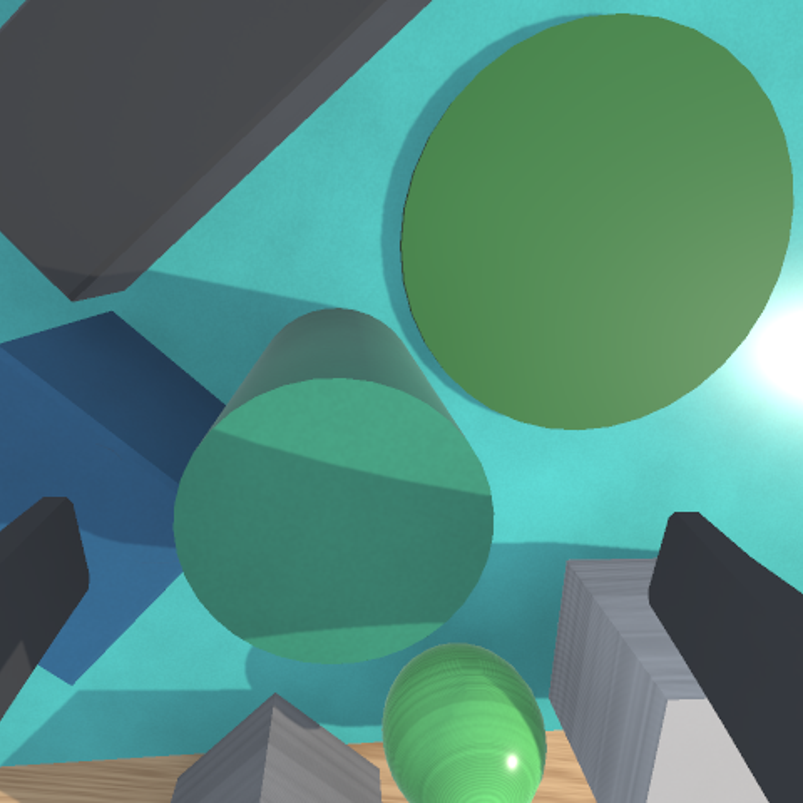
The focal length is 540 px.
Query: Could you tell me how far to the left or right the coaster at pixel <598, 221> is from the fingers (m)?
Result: Right by 0.054 meters
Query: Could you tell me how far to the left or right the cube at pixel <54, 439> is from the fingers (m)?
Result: Left by 0.053 meters
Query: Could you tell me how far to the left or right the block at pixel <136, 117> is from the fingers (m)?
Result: Left by 0.042 meters
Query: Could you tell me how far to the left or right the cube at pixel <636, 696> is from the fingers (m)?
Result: Right by 0.061 meters
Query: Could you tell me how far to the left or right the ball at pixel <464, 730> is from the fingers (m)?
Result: Right by 0.023 meters
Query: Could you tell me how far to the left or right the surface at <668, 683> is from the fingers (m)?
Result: Right by 0.064 meters
